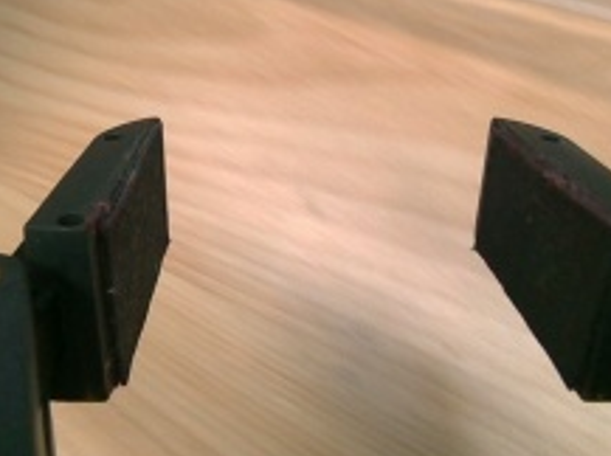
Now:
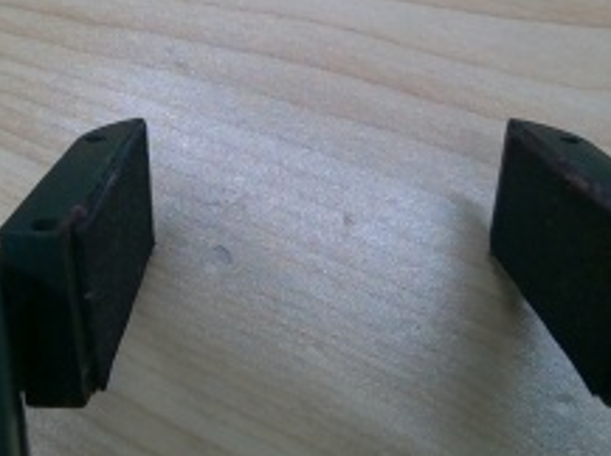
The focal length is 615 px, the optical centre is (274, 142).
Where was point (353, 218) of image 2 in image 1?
[454, 353]
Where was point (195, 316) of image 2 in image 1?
[321, 429]
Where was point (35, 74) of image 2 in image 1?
[195, 213]
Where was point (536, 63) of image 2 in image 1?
out of view
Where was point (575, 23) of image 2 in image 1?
out of view
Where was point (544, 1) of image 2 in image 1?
out of view
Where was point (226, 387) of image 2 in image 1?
out of view
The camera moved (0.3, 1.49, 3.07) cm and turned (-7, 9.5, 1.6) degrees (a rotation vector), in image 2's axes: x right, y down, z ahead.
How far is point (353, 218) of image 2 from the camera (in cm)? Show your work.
Same point in image 1: (454, 353)
Lens distortion: small
With the camera's turn undone = (454, 353) rotated by (7, -9.5, -1.6) degrees = (348, 263)
Disparity in y = 263 - 218 = 45 px
Pixels from centre = 263 - 142 = 121 px
Depth = (focal length × move down - pixels from centre × move ahead) / disparity = (615 × 1.49 - 121 × 3.07) / 45 = (916.35 - 371.47) / 45 = 544.88 / 45 = 12.1 cm
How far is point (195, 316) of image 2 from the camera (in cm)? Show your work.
Same point in image 1: (321, 429)
Lens distortion: small
With the camera's turn undone = (321, 429) rotated by (7, -9.5, -1.6) degrees = (225, 342)
Disparity in x = 225 - 195 = 30 px
Pixels from centre = 225 - 274 = -49 px
Depth = (focal length × move right - pixels from centre × move ahead) / disparity = (615 × 0.3 - (-49) × 3.07) / 30 = (184.5 - (-150.43)) / 30 = 334.93 / 30 = 11.2 cm
